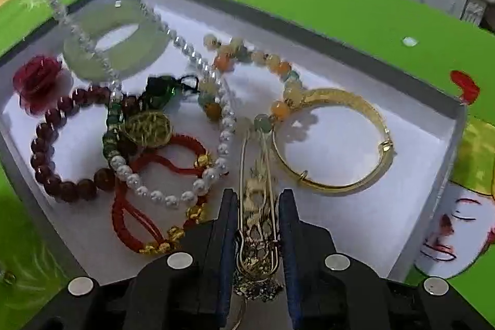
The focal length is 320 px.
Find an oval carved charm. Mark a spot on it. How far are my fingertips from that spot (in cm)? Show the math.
Where the fingertips would meet: pixel (259, 211), depth: about 12.9 cm
Oval carved charm: pixel (148, 130), depth: about 16.3 cm
Ahead = object depth - fingertip depth = 16.3 - 12.9 = 3.4 cm
Right of the fingertips: about -5.9 cm
Down from the fingertips: about -3.2 cm
Distance = sqrt(ahead^2 + right^2 + down^2) = sqrt(3.4^2 + (-5.9)^2 + (-3.2)^2) = 7.5 cm
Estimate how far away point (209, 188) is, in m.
0.150
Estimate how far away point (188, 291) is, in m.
0.066
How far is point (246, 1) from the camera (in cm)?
25.7
